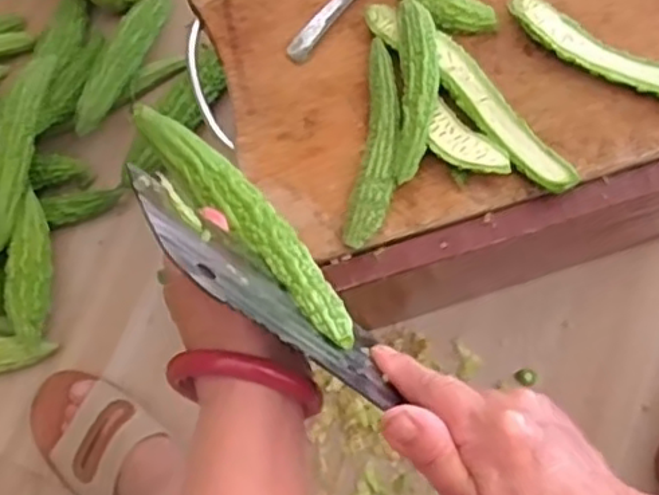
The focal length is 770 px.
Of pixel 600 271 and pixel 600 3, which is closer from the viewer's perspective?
pixel 600 3

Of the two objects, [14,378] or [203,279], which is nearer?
[203,279]

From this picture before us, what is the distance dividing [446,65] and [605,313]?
1.098ft

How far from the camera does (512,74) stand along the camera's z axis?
1.767 ft

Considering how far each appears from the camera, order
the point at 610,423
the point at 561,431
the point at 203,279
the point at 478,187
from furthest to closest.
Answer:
the point at 610,423 → the point at 478,187 → the point at 561,431 → the point at 203,279

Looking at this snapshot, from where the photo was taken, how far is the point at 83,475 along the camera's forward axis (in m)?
0.672

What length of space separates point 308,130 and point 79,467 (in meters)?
0.367

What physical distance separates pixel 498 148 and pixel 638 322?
31.6 cm

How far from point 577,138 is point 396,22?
0.147 metres

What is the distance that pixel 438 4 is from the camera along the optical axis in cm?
53.3

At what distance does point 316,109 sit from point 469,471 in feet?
0.963

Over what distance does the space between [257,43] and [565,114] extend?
0.221m

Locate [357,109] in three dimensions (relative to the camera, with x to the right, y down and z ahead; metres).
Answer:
(0.020, -0.096, 0.534)

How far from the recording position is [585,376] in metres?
0.718

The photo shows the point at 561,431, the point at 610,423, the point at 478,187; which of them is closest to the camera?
the point at 561,431

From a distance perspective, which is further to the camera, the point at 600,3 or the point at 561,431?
the point at 600,3

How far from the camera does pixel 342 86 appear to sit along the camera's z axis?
53.8 centimetres

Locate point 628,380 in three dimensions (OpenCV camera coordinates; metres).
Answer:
(0.277, 0.123, 0.712)

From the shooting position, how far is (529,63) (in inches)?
21.08

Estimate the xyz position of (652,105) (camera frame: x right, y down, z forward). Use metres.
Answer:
(0.217, -0.095, 0.514)

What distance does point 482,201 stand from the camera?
1.680 ft

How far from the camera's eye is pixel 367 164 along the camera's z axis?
0.509m

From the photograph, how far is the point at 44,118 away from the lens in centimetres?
75.2
